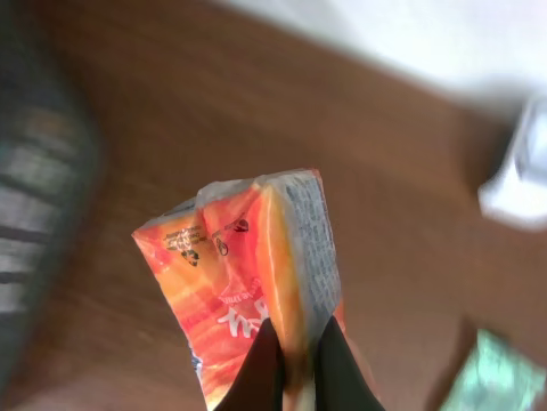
Operator: How far from the camera would you say the spot at pixel column 495, row 315 is (cm)?
Robot: 48.0 cm from the camera.
Operator: Work out how far the spot at pixel column 98, row 343 is from the camera's viewpoint. (Unit: cm)
Robot: I'd say 43.9 cm.
Operator: Work out how far the spot at pixel column 313, row 394 is from the camera's viewpoint. (Unit: cm)
Robot: Approximately 7.9 cm.
Operator: If you measured from the camera, would the spot at pixel column 11, row 311 or the spot at pixel column 354, row 91 be closer?
Robot: The spot at pixel column 11, row 311 sits closer.
